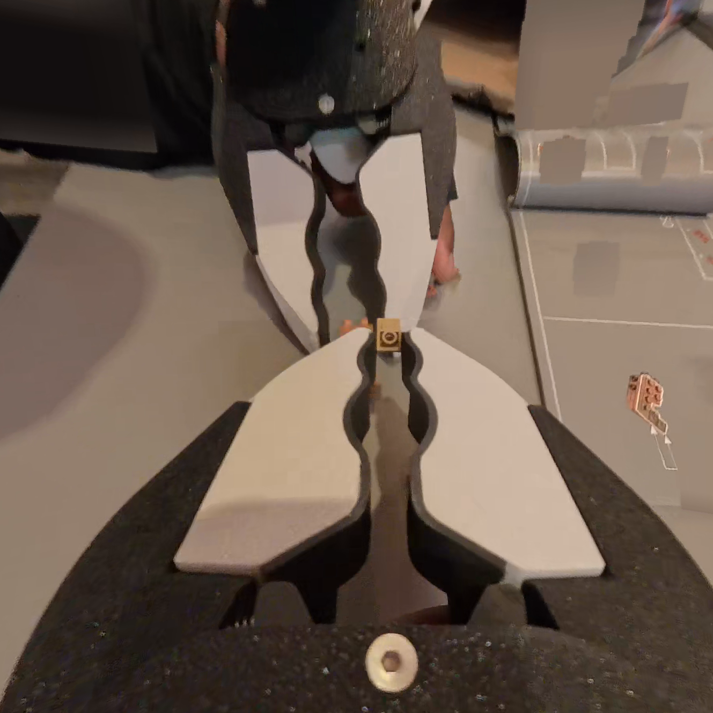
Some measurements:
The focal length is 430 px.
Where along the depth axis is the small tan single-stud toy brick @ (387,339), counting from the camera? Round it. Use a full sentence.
The small tan single-stud toy brick @ (387,339) is at a depth of 14 centimeters.
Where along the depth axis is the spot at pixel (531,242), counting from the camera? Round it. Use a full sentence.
The spot at pixel (531,242) is at a depth of 25 centimeters.
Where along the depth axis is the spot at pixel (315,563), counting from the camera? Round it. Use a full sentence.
The spot at pixel (315,563) is at a depth of 7 centimeters.
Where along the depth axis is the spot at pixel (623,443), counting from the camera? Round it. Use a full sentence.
The spot at pixel (623,443) is at a depth of 18 centimeters.
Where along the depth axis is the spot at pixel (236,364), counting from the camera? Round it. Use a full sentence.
The spot at pixel (236,364) is at a depth of 21 centimeters.
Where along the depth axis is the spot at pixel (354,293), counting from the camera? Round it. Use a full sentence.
The spot at pixel (354,293) is at a depth of 24 centimeters.
